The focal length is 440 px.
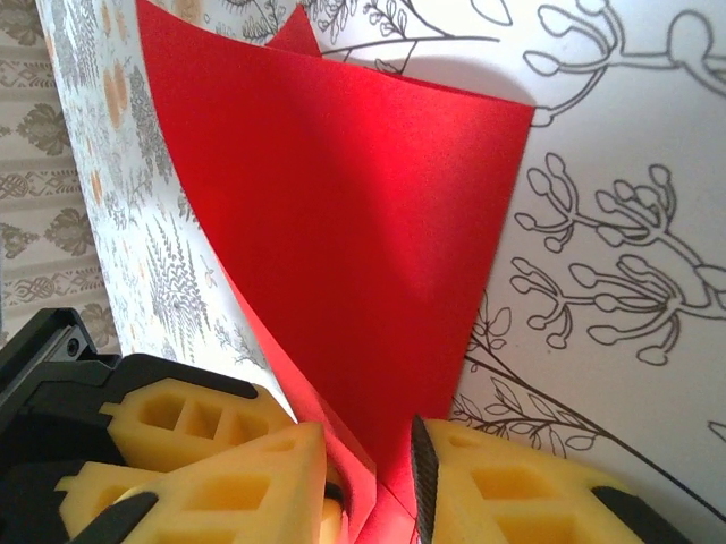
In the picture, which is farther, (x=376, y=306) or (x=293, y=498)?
(x=376, y=306)

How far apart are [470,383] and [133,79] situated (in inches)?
10.26

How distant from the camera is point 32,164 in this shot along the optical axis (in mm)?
597

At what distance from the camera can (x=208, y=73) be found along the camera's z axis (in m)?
0.118

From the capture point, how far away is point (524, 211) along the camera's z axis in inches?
2.78

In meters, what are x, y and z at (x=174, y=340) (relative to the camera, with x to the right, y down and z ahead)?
(-0.139, 0.050, 0.320)

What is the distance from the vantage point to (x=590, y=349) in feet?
0.219

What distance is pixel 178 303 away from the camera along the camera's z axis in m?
0.279

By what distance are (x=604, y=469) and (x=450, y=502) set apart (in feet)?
0.087

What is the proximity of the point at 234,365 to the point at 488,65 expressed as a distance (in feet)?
0.605

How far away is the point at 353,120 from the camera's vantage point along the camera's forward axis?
91 millimetres

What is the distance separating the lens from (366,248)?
3.79 inches

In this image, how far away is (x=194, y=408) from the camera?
11.9 cm

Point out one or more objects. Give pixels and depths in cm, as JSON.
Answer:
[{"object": "paper plane", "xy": [363, 228], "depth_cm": 9.6}]

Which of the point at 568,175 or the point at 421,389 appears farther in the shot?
the point at 421,389

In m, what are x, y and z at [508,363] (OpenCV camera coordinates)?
(0.026, 0.017, 0.080)

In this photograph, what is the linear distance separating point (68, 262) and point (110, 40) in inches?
18.46

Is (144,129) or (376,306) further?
(144,129)
